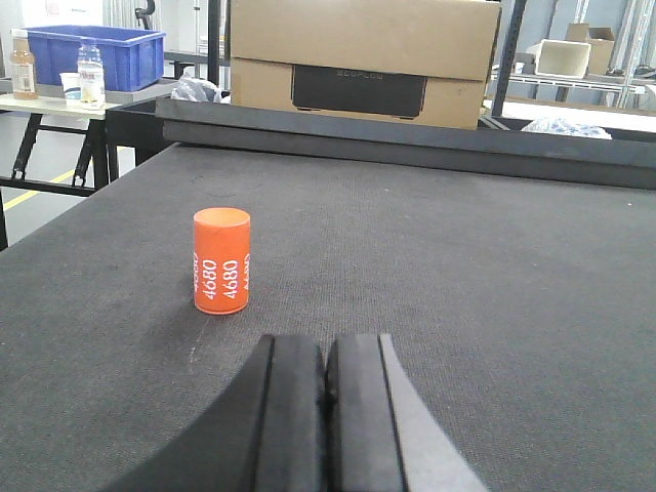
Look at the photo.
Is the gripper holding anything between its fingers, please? No, it's empty
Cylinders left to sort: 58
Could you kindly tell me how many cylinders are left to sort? There are 58 cylinders left to sort.
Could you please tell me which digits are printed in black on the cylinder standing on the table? The digits, 4680, are white
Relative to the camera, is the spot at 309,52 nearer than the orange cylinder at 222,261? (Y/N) N.
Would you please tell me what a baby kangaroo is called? A joey
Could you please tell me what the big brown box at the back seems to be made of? Cardboard
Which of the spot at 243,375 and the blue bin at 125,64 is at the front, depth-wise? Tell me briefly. The spot at 243,375 is nearer.
